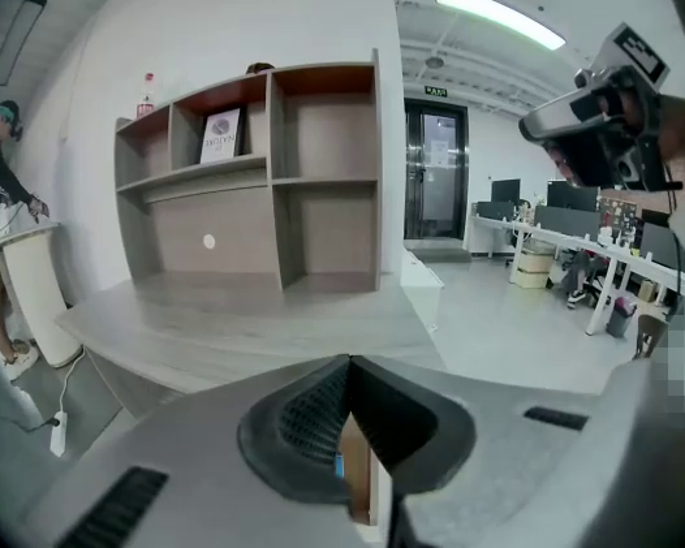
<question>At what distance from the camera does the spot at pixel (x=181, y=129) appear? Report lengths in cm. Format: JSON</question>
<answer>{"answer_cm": 39.2}</answer>
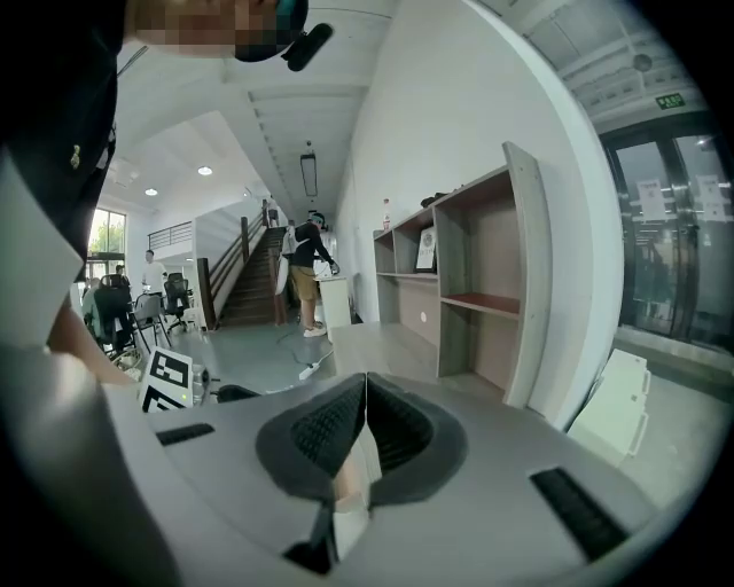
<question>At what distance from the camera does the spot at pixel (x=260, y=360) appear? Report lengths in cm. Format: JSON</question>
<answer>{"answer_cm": 160.3}</answer>
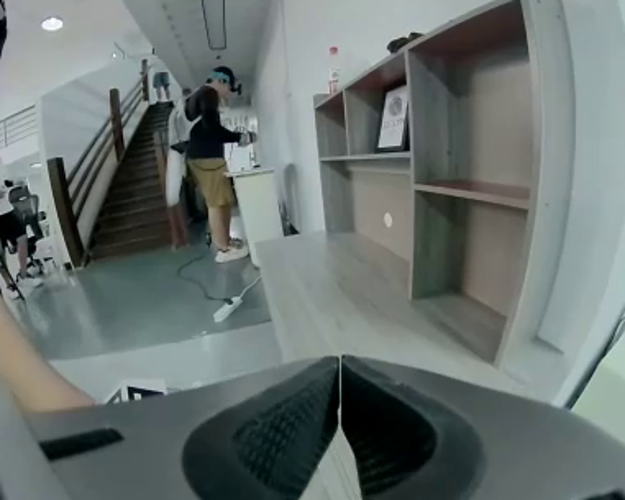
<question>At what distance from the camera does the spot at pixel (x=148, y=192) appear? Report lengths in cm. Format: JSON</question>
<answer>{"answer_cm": 328.7}</answer>
